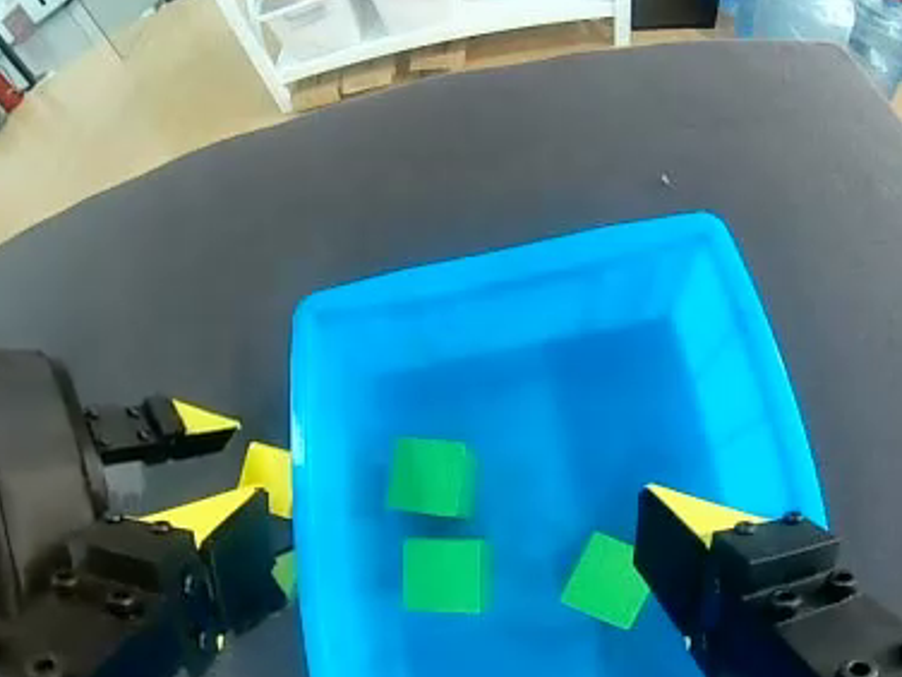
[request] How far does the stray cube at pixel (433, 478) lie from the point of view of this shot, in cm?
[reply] 18.9 cm
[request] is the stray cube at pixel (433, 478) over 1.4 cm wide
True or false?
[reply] true
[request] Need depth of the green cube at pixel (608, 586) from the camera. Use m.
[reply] 0.158 m
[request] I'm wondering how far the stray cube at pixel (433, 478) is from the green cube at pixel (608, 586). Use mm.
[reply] 78 mm
